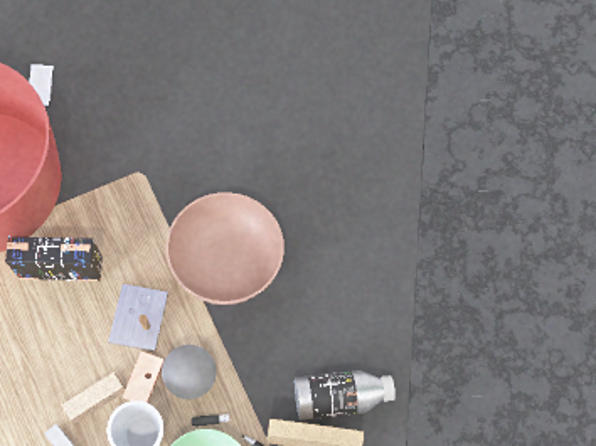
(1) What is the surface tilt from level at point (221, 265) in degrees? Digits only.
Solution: 0
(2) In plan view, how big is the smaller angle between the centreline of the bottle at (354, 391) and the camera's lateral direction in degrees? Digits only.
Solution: 8
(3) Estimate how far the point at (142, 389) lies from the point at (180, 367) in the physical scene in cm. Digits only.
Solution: 7.6
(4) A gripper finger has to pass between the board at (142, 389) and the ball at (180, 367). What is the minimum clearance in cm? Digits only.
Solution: 1.0
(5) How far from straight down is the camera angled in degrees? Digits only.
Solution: 22
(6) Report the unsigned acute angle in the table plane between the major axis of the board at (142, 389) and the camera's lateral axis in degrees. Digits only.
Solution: 71
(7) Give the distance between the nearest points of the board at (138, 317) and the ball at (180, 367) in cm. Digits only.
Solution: 2.7
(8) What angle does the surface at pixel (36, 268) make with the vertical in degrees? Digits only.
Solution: 2
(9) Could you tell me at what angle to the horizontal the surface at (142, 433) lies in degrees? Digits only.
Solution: 1
